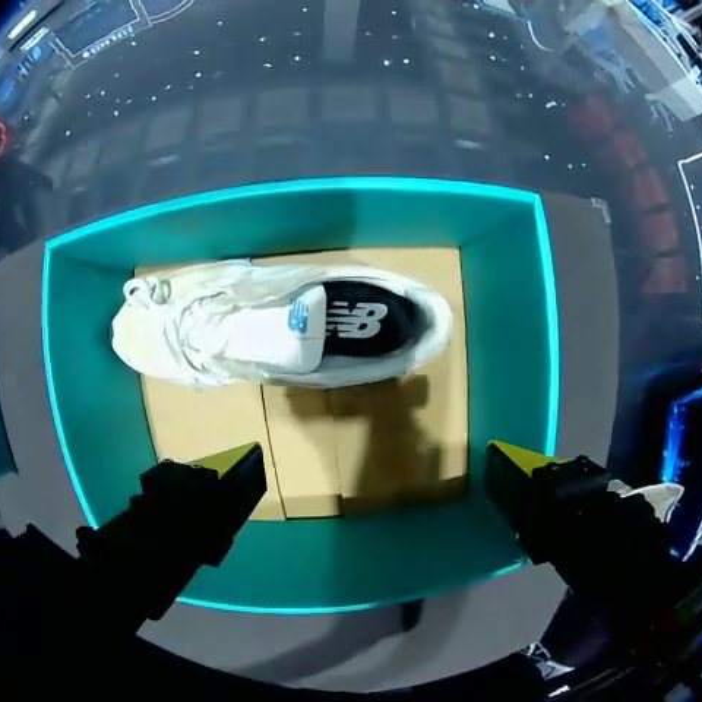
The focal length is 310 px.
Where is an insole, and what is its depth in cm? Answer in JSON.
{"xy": [370, 321], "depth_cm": 25.2}
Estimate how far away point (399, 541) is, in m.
0.252
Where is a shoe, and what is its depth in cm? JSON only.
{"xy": [208, 325], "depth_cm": 18.6}
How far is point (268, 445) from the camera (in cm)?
28.6
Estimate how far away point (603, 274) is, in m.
0.354
